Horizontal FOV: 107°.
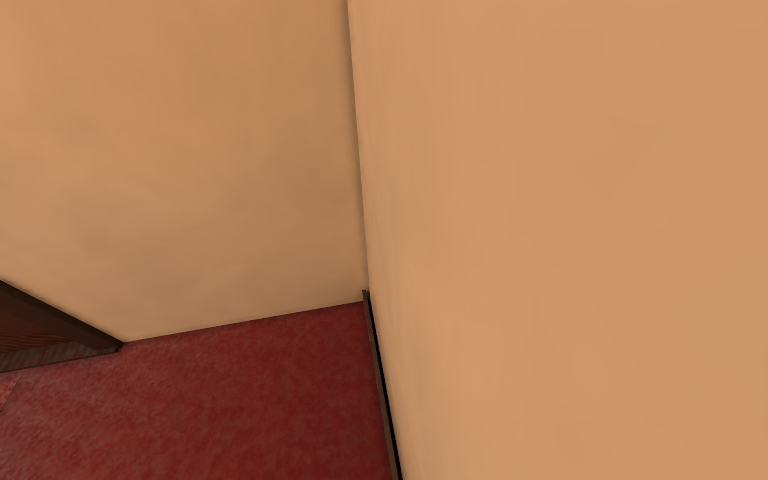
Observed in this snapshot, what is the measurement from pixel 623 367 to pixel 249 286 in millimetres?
1372

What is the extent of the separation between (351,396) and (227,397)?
55.0 centimetres

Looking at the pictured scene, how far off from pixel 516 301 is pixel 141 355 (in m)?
1.843

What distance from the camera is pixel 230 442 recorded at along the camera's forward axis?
1.173 meters

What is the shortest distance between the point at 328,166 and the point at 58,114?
1.976 ft

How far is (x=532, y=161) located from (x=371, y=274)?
3.470ft

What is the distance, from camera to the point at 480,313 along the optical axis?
165 millimetres

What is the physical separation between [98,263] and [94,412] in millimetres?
753

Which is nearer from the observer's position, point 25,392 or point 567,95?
point 567,95

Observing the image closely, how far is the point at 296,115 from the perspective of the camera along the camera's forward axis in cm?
73.6

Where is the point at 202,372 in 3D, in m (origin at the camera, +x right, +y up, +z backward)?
(-0.847, -0.619, -1.341)

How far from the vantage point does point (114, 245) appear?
3.109 ft

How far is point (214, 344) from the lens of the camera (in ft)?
4.669

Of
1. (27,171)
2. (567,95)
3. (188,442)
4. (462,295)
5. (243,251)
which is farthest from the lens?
(188,442)

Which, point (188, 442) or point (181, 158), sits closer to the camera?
point (181, 158)

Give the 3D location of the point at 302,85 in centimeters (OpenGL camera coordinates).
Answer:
(-19.4, 36.8, -68.5)

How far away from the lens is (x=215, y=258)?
3.571ft

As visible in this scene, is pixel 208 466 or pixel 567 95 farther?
pixel 208 466

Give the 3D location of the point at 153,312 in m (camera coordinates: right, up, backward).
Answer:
(-1.028, -0.323, -1.281)

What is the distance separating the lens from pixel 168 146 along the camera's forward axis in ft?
2.410

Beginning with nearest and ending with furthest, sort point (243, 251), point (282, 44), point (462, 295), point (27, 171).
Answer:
point (462, 295)
point (282, 44)
point (27, 171)
point (243, 251)

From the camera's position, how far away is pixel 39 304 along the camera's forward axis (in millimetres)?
1075

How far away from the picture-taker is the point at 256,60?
2.062 ft
